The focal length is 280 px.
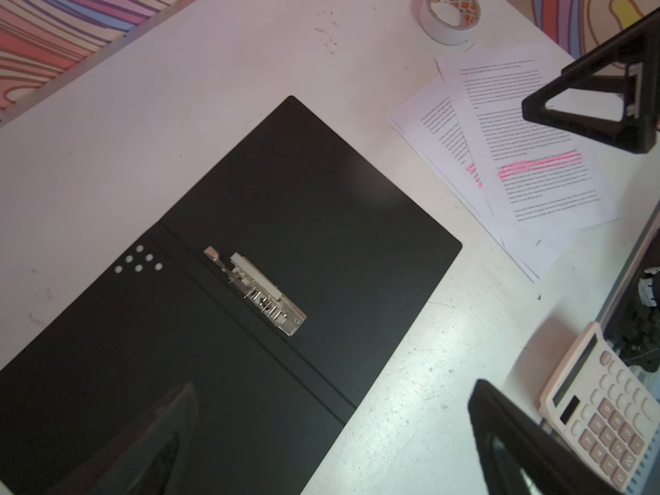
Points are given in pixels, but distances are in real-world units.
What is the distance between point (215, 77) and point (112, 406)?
1.278 ft

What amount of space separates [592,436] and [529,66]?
19.67 inches

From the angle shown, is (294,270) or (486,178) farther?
(486,178)

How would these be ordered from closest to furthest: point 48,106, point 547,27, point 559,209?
point 48,106
point 559,209
point 547,27

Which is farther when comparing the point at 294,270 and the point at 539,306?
the point at 539,306

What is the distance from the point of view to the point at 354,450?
0.303 meters

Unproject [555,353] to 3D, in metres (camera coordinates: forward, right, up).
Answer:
(0.356, 0.287, -0.126)

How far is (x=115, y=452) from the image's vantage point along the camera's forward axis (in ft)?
0.211

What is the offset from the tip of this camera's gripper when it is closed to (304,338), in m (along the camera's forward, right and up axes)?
(0.226, -0.028, -0.049)

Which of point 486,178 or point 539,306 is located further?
point 486,178

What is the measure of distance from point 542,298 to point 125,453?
45.0 cm

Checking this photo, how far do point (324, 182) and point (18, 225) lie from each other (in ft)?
1.159

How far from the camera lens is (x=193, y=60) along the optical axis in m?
0.380

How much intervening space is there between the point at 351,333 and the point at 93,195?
1.124ft

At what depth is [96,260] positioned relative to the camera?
1.020ft

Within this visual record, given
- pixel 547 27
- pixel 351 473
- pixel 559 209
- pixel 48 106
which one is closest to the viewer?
pixel 351 473

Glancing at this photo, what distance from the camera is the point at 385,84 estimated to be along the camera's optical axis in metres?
0.412

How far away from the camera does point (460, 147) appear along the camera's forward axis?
404mm

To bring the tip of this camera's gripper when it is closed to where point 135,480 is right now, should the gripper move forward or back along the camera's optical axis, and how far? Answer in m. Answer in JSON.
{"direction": "back", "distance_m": 0.026}

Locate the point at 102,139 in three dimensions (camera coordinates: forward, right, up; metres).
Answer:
(0.341, -0.285, 0.127)

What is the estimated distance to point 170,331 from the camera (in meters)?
0.305

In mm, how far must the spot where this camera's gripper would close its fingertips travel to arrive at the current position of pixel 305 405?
241

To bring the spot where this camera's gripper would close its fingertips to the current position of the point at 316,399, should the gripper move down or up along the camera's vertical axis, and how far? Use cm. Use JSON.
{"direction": "down", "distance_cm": 10.8}

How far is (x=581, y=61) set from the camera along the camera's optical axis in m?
0.189

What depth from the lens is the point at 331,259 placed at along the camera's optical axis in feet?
1.131

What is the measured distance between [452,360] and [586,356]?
15.4 centimetres

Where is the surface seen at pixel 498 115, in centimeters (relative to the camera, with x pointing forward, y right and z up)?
(42.6, 26.0, 19.1)
